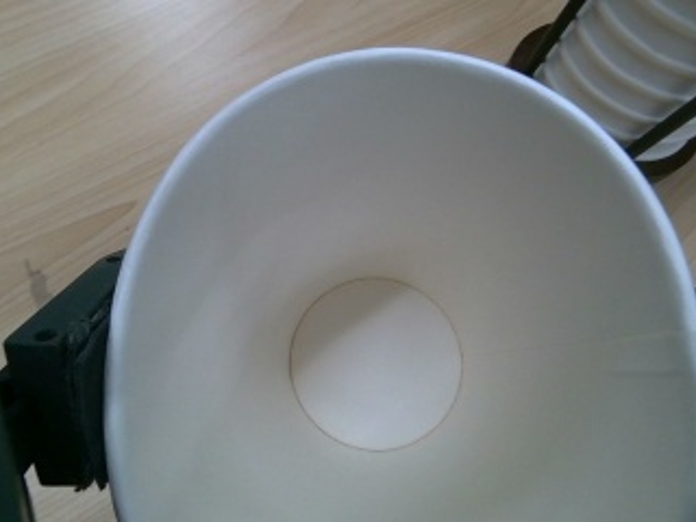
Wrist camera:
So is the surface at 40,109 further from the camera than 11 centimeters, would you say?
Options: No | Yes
Yes
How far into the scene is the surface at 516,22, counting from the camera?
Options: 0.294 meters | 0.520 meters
0.294 meters
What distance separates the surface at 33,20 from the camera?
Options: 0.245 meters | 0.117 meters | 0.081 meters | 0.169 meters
0.245 meters
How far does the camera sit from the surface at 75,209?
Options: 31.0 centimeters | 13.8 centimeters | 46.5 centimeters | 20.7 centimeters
20.7 centimeters
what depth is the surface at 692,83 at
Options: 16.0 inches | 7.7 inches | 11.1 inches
7.7 inches
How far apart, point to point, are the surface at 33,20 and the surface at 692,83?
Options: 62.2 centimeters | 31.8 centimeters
31.8 centimeters
